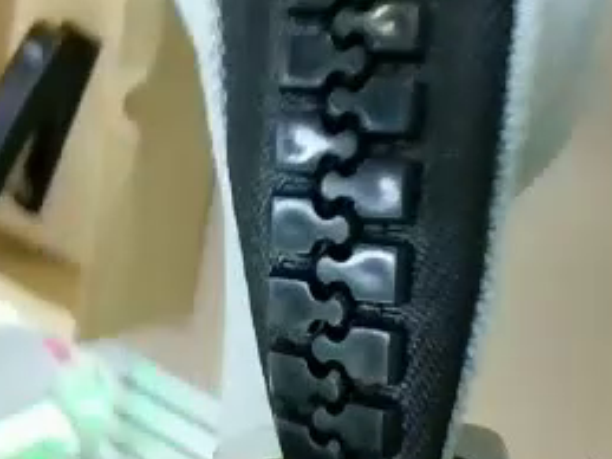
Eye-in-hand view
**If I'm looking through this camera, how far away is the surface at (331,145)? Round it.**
8 cm

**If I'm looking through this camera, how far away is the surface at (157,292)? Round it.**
44 cm

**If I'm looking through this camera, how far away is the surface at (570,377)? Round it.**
36 cm

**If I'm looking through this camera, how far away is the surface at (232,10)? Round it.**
8 cm

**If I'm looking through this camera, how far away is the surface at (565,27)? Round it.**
8 cm

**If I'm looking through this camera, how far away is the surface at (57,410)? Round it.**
71 cm

